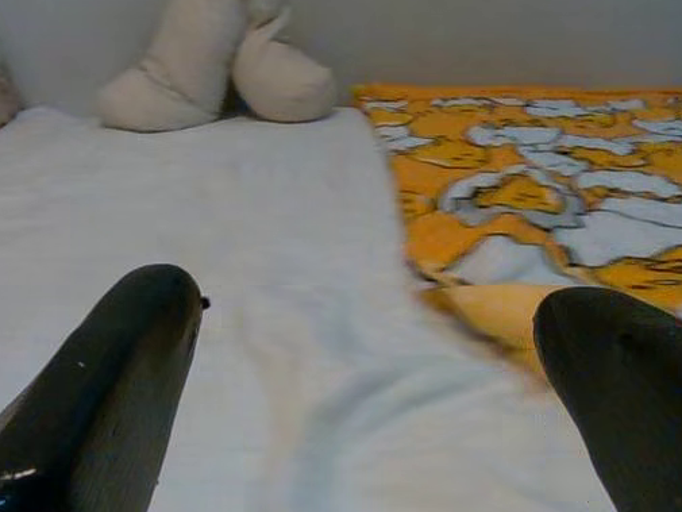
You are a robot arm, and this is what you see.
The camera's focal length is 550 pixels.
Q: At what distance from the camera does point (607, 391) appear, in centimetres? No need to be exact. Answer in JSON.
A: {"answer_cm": 8}
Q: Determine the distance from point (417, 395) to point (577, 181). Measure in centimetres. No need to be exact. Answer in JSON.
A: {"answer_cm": 50}
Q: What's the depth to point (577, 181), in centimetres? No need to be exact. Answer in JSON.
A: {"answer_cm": 74}
